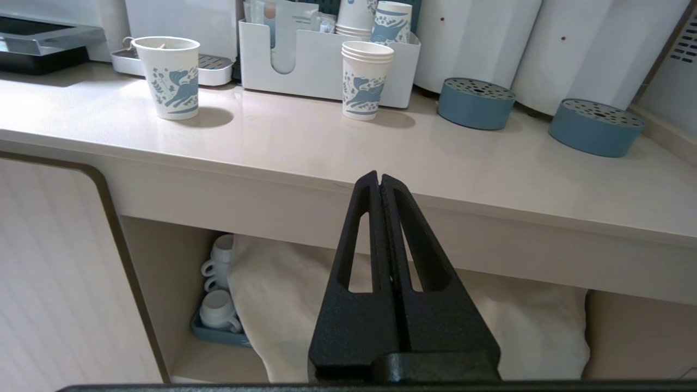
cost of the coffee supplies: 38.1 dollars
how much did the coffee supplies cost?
the coffee supplies cost 38.1 dollars.
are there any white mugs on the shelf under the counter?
yes, there are some white mugs on the left side of the lower shelf.
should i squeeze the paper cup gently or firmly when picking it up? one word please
gently
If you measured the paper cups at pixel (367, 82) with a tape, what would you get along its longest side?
~11.3 centimetres
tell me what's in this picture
a black gripper points toward a pale counter with patterned paper cups, a white organizer and two round blue drip trays, with mugs and a beige cloth on the shelf below.
